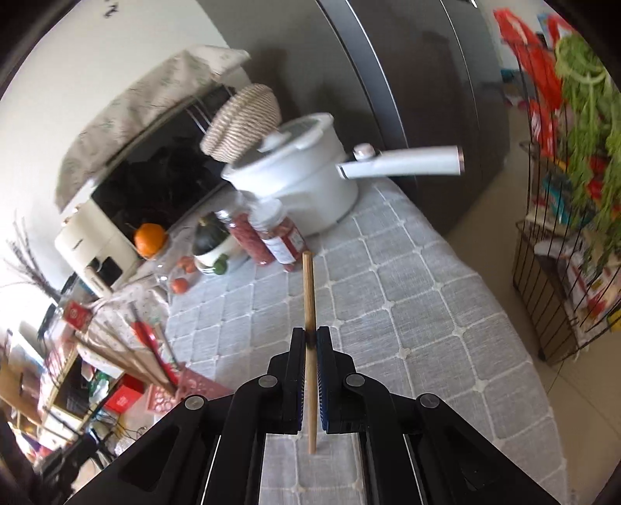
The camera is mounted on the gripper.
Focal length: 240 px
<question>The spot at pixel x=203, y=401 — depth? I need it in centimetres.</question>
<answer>6.8cm</answer>
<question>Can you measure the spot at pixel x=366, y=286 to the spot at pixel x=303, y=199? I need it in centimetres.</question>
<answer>17.5cm</answer>
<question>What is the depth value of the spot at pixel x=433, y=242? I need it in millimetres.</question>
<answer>318mm</answer>
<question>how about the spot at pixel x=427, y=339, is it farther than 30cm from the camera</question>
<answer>no</answer>
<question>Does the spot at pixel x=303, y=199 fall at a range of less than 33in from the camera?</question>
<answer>yes</answer>
